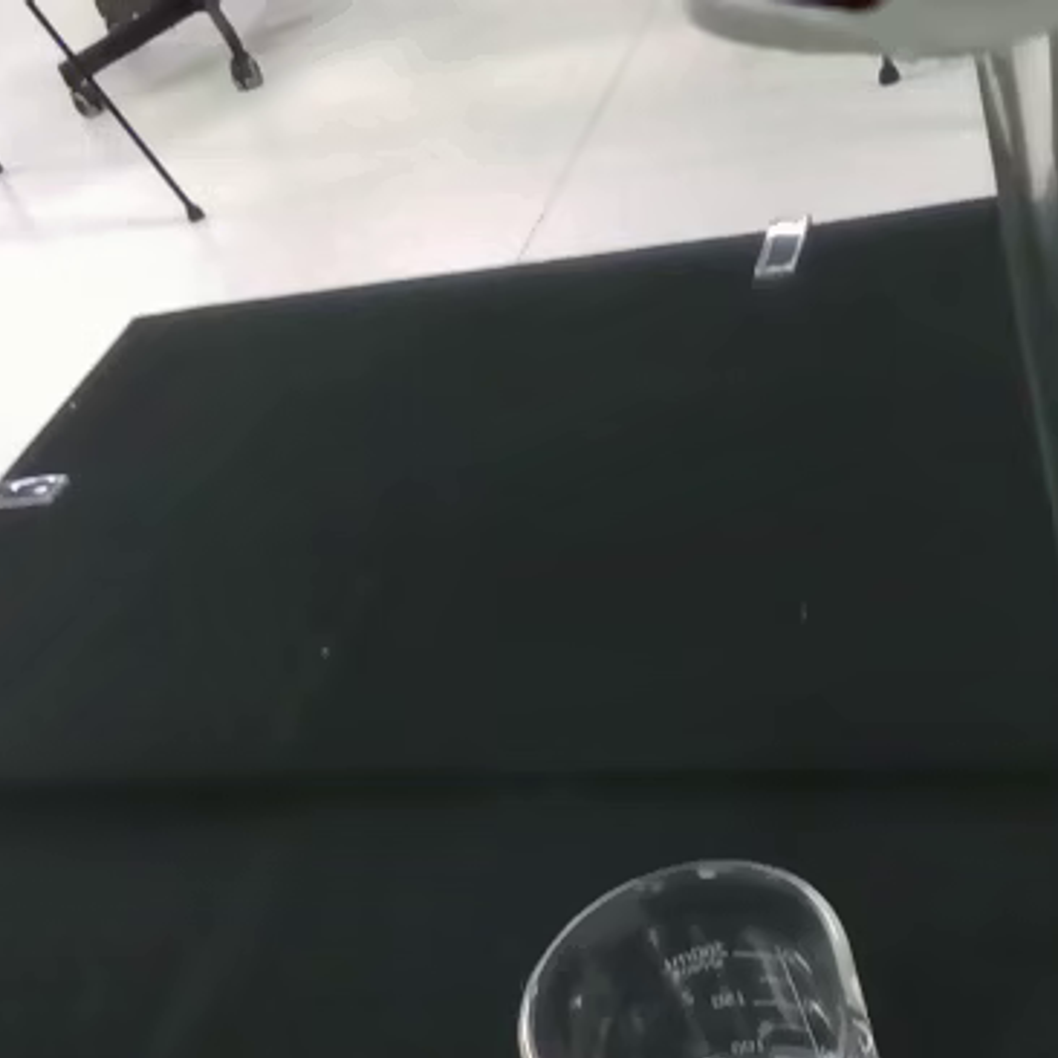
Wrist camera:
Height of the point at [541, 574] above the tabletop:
0.0 centimeters
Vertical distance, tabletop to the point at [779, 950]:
7.5 centimeters
